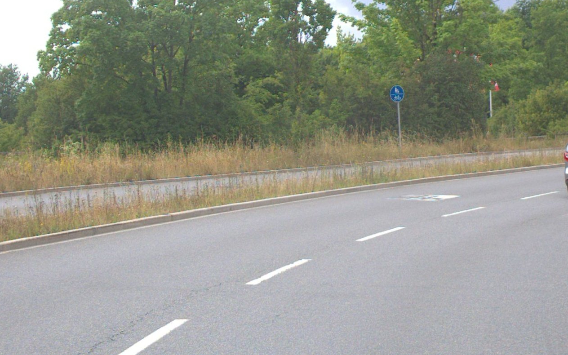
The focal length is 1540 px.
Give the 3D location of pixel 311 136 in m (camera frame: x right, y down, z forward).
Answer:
(0.87, -1.31, 49.19)

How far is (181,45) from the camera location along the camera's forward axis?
5478 cm

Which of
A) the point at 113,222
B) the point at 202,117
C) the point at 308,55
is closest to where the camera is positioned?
the point at 113,222

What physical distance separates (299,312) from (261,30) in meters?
47.4

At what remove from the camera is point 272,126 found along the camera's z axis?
55.4m

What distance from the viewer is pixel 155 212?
25.1m

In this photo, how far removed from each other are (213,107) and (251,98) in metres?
5.36

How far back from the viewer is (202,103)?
177ft

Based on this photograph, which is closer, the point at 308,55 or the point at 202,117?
the point at 308,55

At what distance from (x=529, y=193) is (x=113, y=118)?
2199cm

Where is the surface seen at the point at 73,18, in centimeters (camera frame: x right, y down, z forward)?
(-739, -553, 5414)

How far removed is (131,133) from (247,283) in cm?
3723

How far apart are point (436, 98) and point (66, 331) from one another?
166 ft

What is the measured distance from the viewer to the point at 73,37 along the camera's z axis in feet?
178

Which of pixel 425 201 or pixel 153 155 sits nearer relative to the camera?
pixel 425 201

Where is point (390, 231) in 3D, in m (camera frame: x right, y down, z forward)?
(1.58, 0.80, 22.95)

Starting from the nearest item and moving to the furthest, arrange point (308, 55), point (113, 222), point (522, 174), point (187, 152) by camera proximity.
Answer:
point (113, 222)
point (522, 174)
point (187, 152)
point (308, 55)

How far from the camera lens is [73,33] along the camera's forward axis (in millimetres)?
53818

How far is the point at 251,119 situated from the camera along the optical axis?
54.7 metres

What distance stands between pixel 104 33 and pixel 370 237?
2945 cm

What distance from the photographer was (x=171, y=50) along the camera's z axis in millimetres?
53233

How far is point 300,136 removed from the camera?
56440 millimetres
